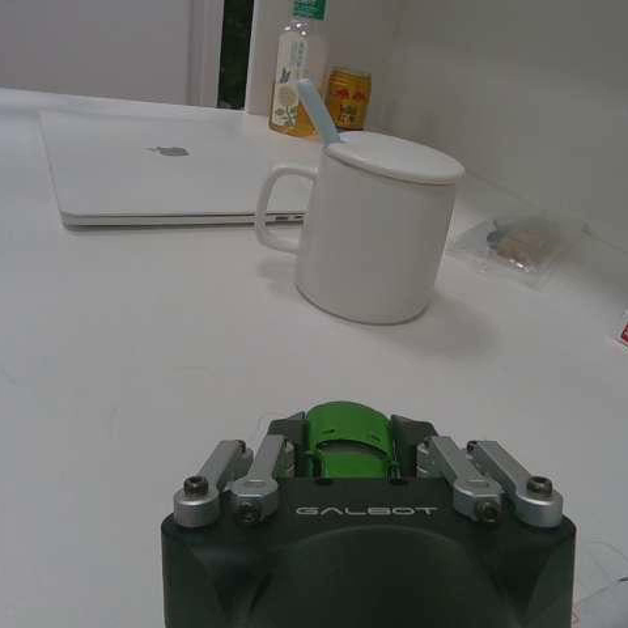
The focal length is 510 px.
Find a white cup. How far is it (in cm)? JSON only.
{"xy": [369, 251], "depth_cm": 29.3}
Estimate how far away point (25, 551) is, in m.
0.159
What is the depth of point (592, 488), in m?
0.228
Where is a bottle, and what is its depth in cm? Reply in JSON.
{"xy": [301, 45], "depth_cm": 65.8}
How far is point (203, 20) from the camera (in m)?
1.920
